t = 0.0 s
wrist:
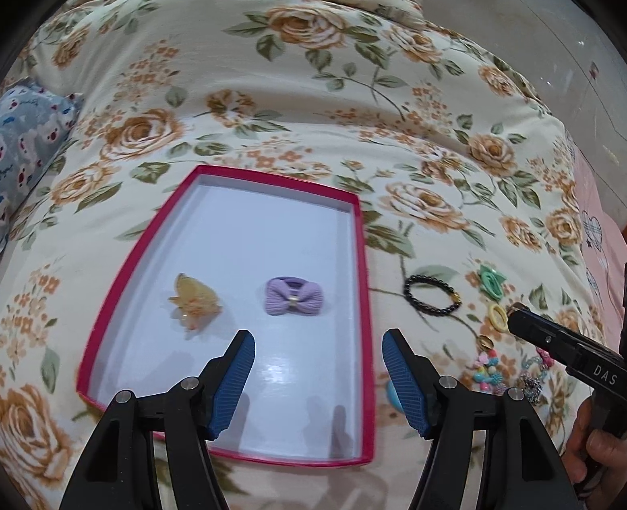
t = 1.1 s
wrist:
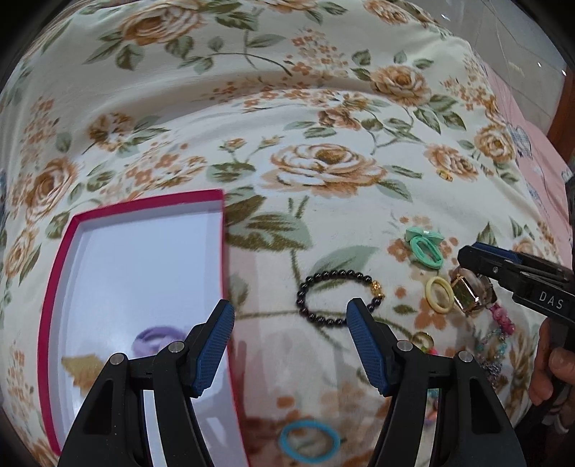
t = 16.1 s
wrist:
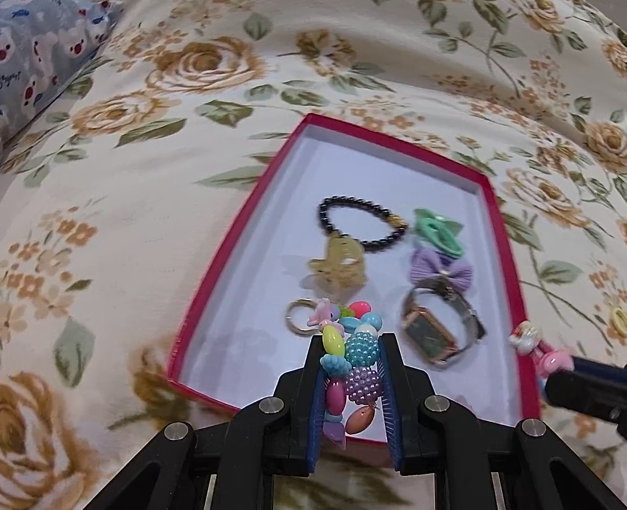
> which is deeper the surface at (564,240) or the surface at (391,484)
The surface at (564,240) is deeper.
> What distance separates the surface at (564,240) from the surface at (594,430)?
~24.1 cm
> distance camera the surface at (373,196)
Depth: 28.4 cm.
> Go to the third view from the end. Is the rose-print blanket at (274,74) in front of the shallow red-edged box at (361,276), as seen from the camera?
nope
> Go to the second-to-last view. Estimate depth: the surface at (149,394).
It's about 11.8 cm away.
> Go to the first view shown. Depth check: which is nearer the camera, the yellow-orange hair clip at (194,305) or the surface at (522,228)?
Going with the yellow-orange hair clip at (194,305).
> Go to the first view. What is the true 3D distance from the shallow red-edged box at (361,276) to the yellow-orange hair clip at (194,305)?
Estimated: 14.7 cm.
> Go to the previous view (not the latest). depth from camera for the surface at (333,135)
It's about 32.1 cm away.
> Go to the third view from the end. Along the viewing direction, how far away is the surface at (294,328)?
19.9 cm from the camera.
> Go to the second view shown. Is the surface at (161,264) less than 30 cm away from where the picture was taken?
yep
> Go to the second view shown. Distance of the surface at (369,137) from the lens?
The depth is 33.2 cm.
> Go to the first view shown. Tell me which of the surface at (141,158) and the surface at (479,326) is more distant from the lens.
The surface at (141,158), it's more distant.
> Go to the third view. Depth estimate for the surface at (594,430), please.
I'd estimate 14.3 cm.
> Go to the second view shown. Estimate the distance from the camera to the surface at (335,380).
The surface at (335,380) sits about 13.7 cm away.
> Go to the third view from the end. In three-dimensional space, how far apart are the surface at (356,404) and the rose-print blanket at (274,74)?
Somewhere around 53.7 cm.
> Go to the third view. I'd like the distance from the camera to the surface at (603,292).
About 25.5 cm.
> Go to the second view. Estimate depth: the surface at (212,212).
Somewhere near 22.4 cm.
